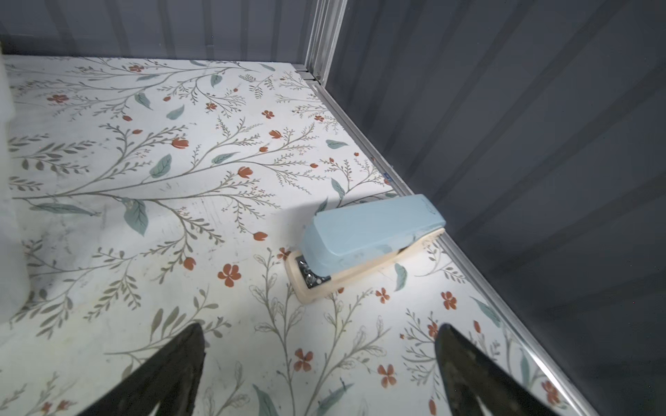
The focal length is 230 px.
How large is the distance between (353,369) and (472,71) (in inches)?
12.42

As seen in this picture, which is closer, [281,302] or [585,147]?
[281,302]

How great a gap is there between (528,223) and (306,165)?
0.257 metres

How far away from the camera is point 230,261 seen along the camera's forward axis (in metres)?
0.190

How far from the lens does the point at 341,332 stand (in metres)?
0.180

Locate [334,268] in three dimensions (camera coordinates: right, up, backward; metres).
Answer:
(0.008, -0.040, -0.156)

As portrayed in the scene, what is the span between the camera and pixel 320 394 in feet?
0.505

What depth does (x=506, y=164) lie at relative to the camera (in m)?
0.263

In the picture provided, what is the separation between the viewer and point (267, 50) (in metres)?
0.424

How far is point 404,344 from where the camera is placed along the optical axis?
18.8cm

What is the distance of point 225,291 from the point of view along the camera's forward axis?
17.5 cm

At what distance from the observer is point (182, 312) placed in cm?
16.0

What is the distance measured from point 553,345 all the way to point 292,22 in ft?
1.817

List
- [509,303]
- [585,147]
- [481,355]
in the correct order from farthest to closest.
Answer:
[509,303], [585,147], [481,355]

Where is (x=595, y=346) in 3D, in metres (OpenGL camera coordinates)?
(0.272, -0.133, -0.233)

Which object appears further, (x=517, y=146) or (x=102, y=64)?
(x=102, y=64)

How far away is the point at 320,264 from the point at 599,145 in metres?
0.261

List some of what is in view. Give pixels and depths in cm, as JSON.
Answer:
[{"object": "light blue stapler", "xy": [367, 234], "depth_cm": 16.5}]
